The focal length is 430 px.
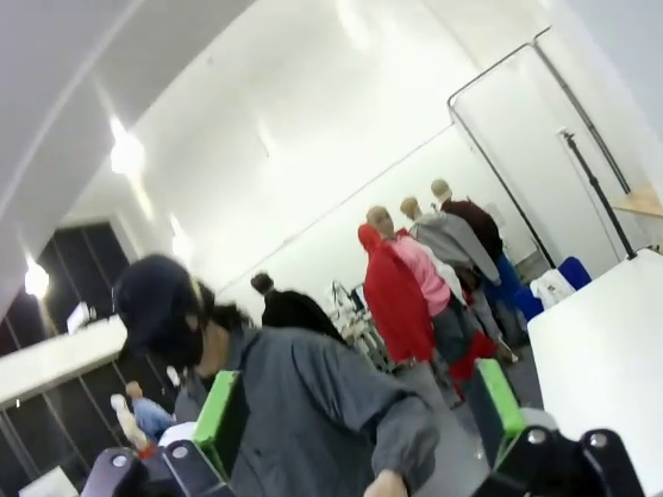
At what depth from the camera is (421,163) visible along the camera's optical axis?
5956 millimetres

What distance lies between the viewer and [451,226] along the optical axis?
3240 millimetres

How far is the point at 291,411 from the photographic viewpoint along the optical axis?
31.44 inches

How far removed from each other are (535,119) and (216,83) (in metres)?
5.035

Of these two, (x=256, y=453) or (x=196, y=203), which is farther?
(x=196, y=203)

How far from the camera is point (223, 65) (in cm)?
632.5

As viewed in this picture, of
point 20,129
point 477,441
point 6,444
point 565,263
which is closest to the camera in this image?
point 20,129

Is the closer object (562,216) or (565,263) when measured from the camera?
(565,263)

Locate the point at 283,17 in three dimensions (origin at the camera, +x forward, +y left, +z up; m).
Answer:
(5.880, 0.742, 3.536)

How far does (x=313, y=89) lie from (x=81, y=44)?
5.050 meters

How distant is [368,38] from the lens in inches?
222.46

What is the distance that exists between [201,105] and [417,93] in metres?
3.451

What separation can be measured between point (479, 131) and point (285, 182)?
366.3 centimetres

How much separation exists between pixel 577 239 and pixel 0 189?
4.061m

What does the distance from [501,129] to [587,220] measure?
42.79 inches

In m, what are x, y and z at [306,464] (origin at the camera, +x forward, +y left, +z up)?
(0.760, 0.050, -0.419)

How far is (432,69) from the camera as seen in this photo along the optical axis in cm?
552.7

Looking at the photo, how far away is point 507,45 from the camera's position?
16.791 ft

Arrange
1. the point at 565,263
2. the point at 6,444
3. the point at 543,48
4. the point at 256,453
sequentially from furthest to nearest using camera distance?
the point at 6,444 > the point at 543,48 > the point at 565,263 > the point at 256,453

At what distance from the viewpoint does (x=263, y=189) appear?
6634 mm

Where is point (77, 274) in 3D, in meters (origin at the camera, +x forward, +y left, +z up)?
(6.988, 4.699, -0.464)

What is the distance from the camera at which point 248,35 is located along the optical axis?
610.1 cm

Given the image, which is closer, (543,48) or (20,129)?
(20,129)
